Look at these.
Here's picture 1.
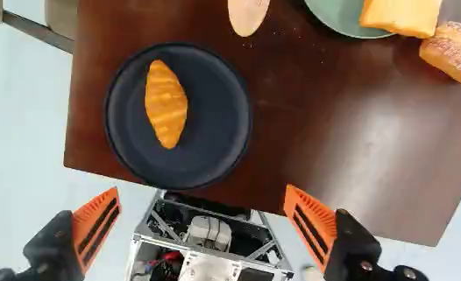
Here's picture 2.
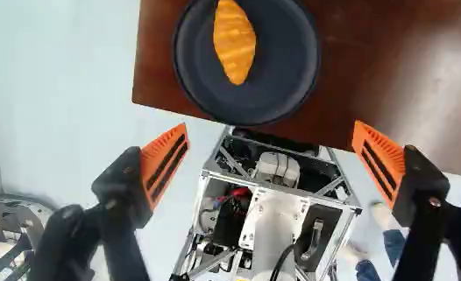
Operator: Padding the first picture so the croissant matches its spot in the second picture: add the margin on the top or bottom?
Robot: bottom
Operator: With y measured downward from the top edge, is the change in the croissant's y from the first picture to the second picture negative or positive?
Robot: negative
